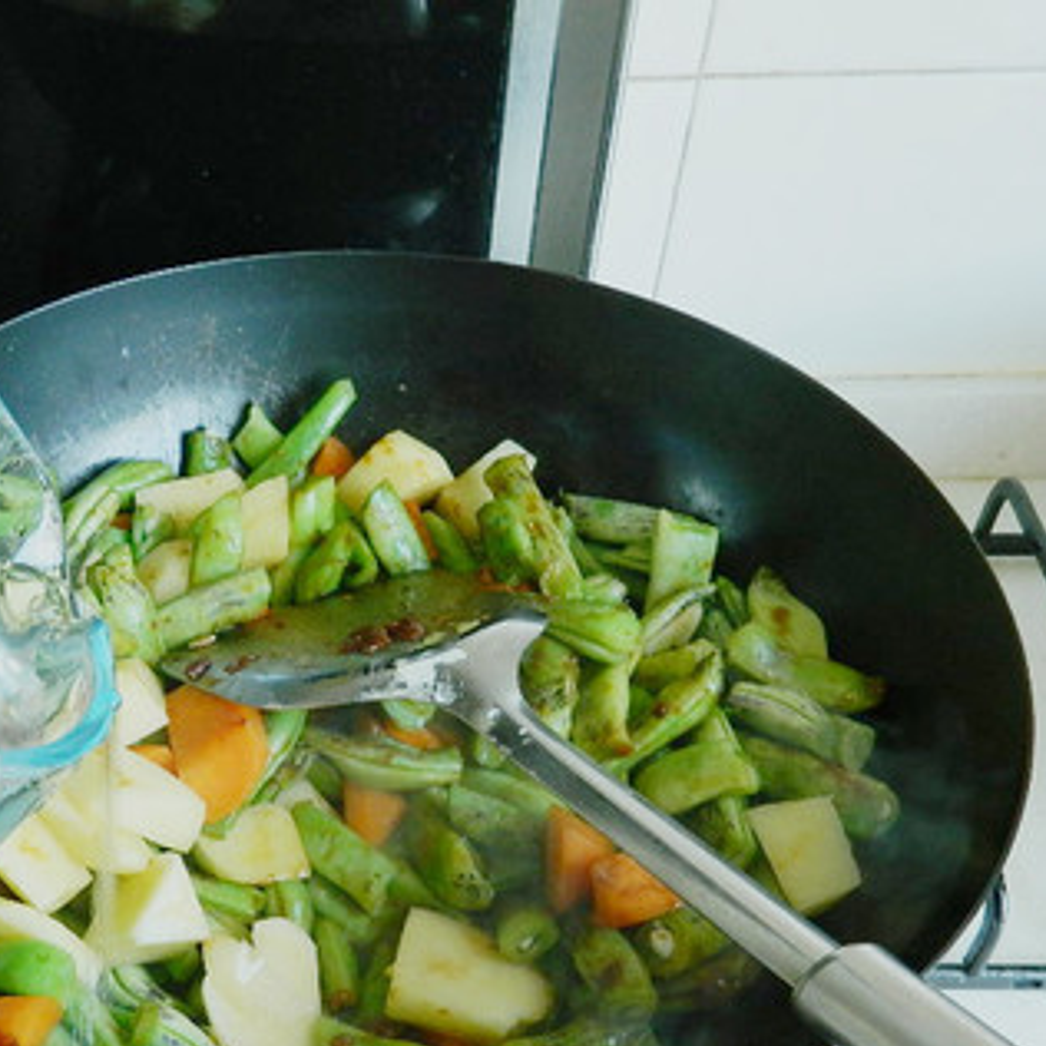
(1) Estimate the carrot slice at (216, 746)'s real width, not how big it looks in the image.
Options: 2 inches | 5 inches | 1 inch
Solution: 1 inch
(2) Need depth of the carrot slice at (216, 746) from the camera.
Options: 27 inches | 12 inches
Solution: 27 inches
